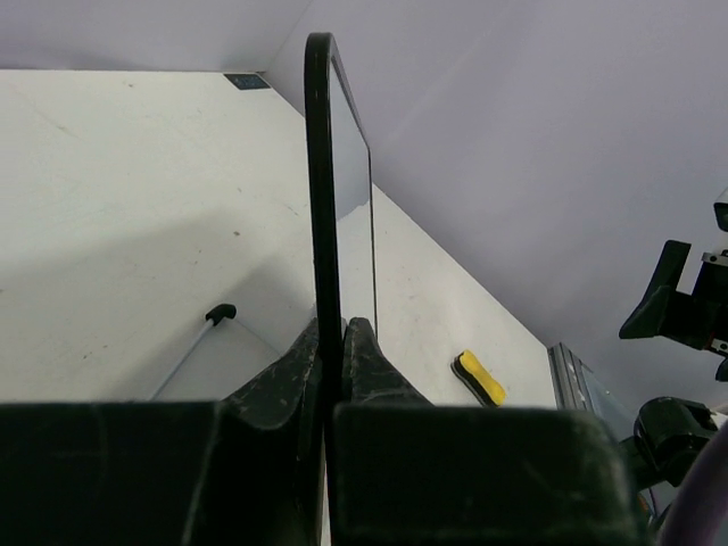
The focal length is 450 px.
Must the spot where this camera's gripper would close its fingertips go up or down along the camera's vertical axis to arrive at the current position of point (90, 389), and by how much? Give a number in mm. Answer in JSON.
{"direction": "down", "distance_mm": 45}

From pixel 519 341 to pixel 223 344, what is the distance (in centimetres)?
54.5

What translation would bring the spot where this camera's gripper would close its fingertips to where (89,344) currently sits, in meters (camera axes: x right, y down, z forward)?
(-0.150, 0.022, 0.109)

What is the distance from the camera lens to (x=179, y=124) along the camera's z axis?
0.473 meters

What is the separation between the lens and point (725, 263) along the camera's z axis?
42.9 cm

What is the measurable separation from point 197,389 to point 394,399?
239mm

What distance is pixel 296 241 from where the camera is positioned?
0.479m

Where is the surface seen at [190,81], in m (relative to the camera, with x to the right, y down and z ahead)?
(-0.207, -0.247, 0.557)

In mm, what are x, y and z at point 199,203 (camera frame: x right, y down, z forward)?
(-144, -69, 411)

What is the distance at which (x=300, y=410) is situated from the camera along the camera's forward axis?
7.9cm

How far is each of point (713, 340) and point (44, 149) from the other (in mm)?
615

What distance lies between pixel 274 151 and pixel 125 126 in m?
0.203

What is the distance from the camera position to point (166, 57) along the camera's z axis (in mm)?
531

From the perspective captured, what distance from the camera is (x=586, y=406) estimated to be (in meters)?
0.743

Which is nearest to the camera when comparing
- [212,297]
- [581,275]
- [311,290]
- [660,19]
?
[212,297]

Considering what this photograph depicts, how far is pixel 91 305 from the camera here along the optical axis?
275 mm

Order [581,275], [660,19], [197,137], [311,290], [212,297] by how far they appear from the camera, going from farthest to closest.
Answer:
[581,275], [660,19], [197,137], [311,290], [212,297]

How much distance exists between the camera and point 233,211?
0.439 metres

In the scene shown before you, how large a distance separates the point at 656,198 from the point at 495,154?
268 millimetres

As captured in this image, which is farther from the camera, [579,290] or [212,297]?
[579,290]

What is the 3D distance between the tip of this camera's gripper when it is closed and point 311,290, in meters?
0.294

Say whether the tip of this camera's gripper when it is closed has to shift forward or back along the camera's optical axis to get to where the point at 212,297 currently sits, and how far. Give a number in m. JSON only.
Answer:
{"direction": "forward", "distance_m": 0.198}

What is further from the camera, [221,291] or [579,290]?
[579,290]

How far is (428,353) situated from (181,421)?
494 millimetres

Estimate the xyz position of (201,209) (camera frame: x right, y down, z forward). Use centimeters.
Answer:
(-14.0, -6.2, 40.8)

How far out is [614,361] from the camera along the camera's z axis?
2.799 feet

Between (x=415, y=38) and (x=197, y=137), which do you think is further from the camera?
(x=415, y=38)
